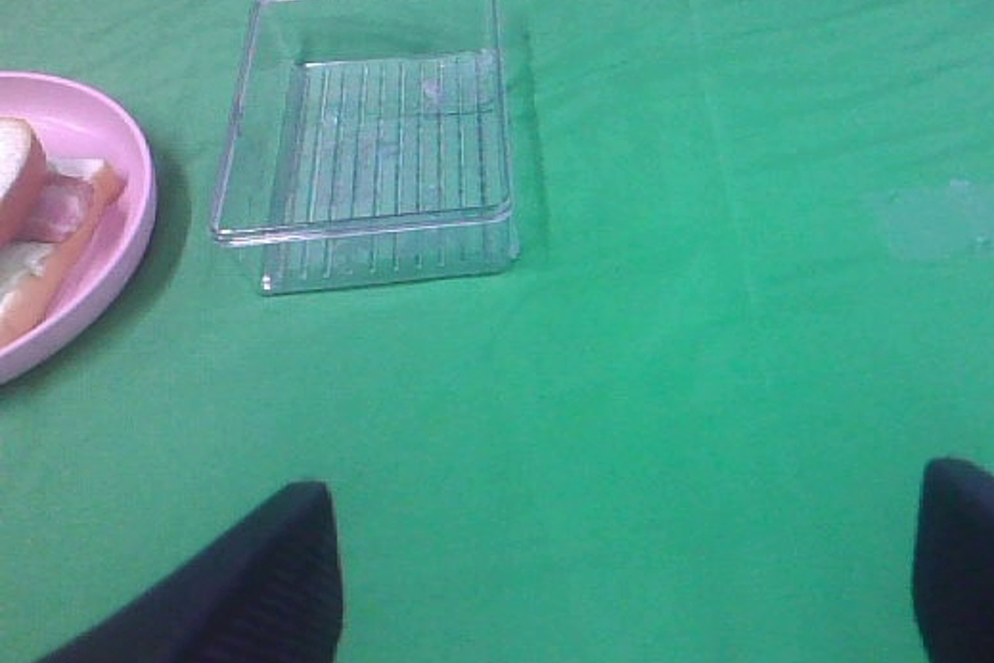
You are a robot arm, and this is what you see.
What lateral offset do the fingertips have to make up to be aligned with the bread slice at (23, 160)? left by 257 mm
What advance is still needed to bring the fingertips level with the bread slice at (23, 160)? 331 mm
